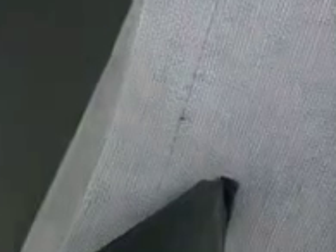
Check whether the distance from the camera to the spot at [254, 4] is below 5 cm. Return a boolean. False
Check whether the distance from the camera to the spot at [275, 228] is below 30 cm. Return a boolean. True
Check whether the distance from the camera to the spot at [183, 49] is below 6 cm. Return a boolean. False
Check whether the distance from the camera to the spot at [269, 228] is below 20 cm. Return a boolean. True
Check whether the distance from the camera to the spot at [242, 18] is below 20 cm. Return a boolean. True
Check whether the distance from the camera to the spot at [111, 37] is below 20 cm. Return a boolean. True
